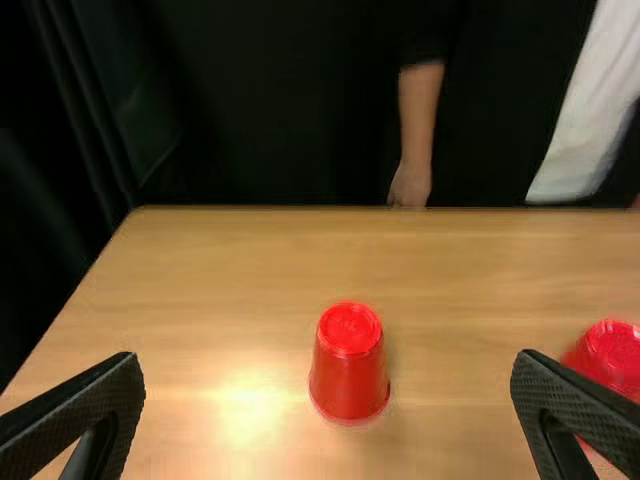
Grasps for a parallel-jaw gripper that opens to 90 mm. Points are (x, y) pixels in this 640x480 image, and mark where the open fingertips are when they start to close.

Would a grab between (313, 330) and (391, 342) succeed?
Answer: Yes

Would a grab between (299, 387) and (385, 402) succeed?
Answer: No

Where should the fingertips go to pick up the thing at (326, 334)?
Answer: [[304, 352], [394, 356]]

